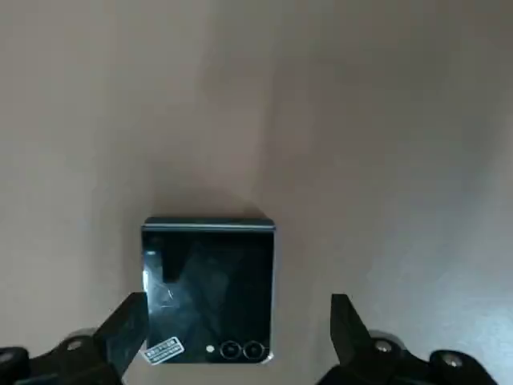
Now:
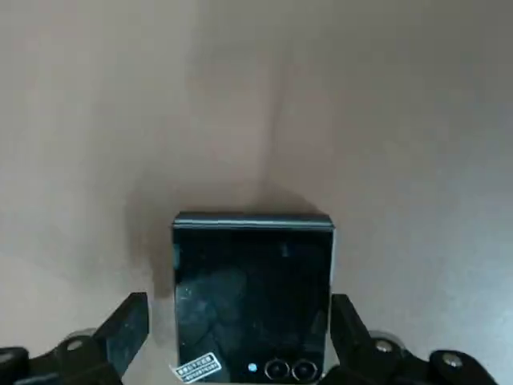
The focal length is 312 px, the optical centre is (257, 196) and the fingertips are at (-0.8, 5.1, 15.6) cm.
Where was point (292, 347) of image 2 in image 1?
[243, 331]
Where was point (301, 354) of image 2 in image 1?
[251, 337]
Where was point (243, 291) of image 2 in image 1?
[203, 284]
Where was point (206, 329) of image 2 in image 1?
[170, 317]
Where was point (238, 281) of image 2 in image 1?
[198, 276]
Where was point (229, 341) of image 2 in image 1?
[190, 327]
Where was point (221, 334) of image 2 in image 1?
[183, 321]
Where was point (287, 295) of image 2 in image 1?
[238, 287]
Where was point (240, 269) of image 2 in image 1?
[199, 265]
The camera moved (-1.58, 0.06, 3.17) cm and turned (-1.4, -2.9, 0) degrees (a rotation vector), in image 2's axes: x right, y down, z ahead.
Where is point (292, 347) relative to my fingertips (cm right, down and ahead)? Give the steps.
Match in image 1: (243, 331)
Lens distortion: small
Without the rotation = (243, 331) rotated by (1.4, 2.9, 0) degrees = (259, 322)
Disparity in x = 259 - 292 = -33 px
Pixels from centre = 259 - 257 = 2 px
Depth = (focal length * move right - pixels from centre * move ahead) / disparity = (312 * (-1.58) - 2 * 3.17) / (-33) = (-492.96 - 6.34) / (-33) = -499.3 / (-33) = 15.1 cm
Right of the camera = (x - centre x) * depth / focal length = (292 - 257) * 15.1 / 312 = 1.7 cm
Down from the camera = (y - centre y) * depth / focal length = (347 - 196) * 15.1 / 312 = 7.3 cm
From the fingertips = (right, down, depth) - fingertips = (1.7, 7.3, 15.1) - (-0.8, 5.1, 15.6) = (2.5, 2.2, -0.5) cm
Between the fingers? no
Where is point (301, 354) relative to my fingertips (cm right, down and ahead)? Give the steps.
Match in image 1: (251, 337)
Lens distortion: small
Without the rotation = (251, 337) rotated by (1.4, 2.9, 0) degrees = (267, 328)
Disparity in x = 267 - 301 = -34 px
Pixels from centre = 267 - 257 = 10 px
Depth = (focal length * move right - pixels from centre * move ahead) / disparity = (312 * (-1.58) - 10 * 3.17) / (-34) = (-492.96 - 31.7) / (-34) = -524.66 / (-34) = 15.4 cm
Right of the camera = (x - centre x) * depth / focal length = (301 - 257) * 15.4 / 312 = 2.2 cm
Down from the camera = (y - centre y) * depth / focal length = (354 - 196) * 15.4 / 312 = 7.8 cm
From the fingertips = (right, down, depth) - fingertips = (2.2, 7.8, 15.4) - (-0.8, 5.1, 15.6) = (3.0, 2.7, -0.2) cm
Between the fingers? no
